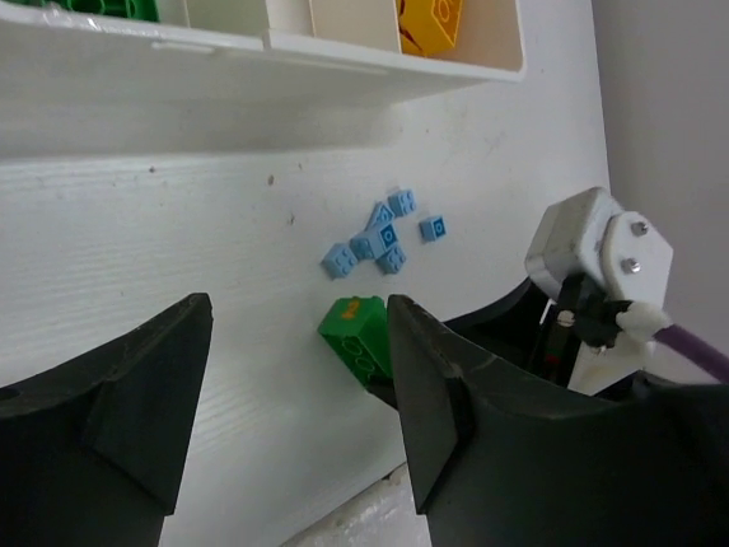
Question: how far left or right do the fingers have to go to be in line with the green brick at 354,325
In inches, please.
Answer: right by 1

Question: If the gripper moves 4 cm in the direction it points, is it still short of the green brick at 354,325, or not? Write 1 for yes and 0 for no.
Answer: 1

